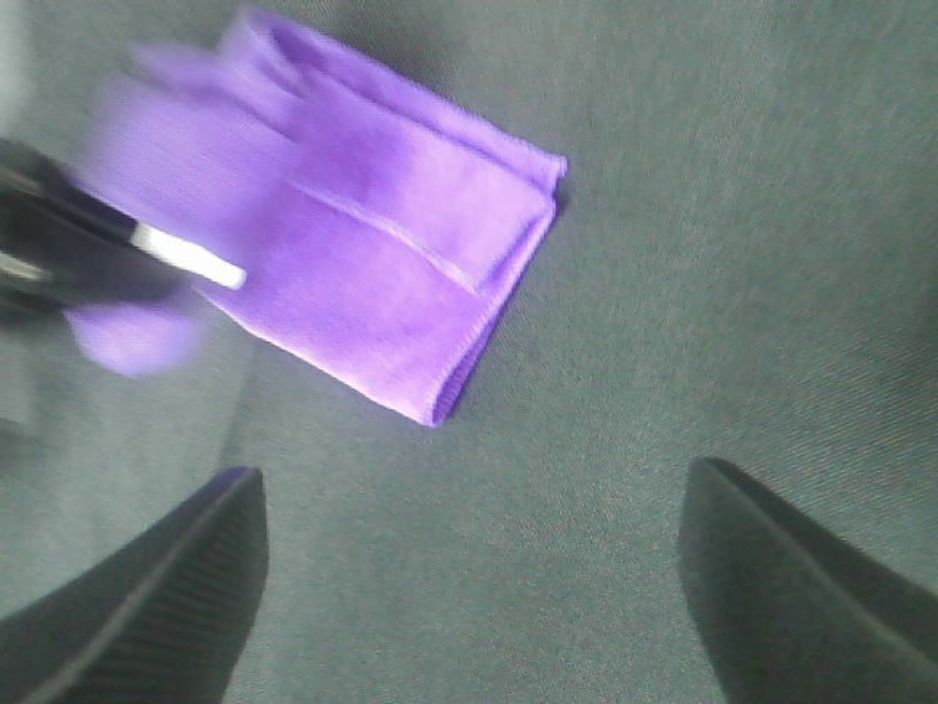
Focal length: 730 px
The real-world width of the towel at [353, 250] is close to 15.4 cm.
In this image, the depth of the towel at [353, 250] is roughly 37.7 cm.
